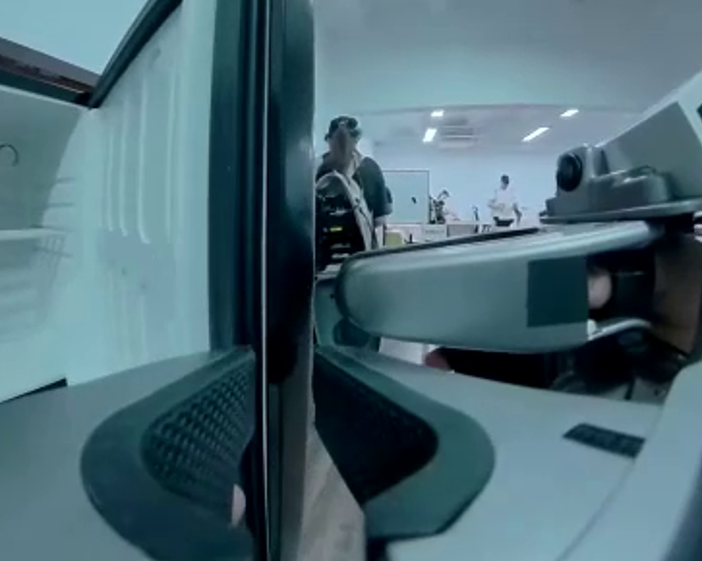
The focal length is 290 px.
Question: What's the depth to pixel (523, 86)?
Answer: approx. 235.8 centimeters

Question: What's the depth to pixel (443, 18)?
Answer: approx. 218.8 centimeters

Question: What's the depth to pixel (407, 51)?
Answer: approx. 239.4 centimeters

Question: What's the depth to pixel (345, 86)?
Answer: approx. 258.4 centimeters

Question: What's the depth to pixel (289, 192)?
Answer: approx. 10.3 centimeters

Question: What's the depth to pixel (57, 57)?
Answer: approx. 33.0 centimeters

